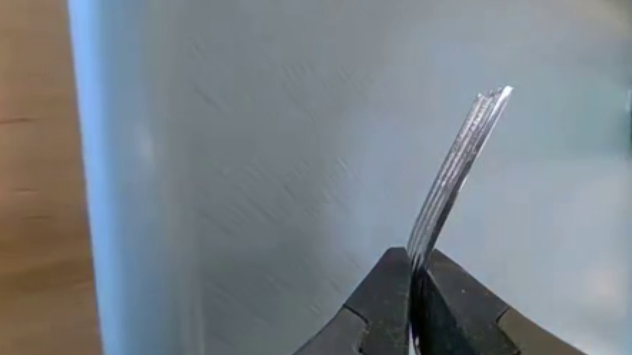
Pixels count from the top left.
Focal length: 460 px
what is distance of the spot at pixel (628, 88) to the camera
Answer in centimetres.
roughly 29.8 cm

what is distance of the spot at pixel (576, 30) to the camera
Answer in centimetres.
roughly 22.4 cm

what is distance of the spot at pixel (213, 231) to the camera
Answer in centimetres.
roughly 10.0 cm

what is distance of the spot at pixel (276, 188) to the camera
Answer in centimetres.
roughly 10.9 cm

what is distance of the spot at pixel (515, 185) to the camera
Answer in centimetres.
roughly 19.3 cm

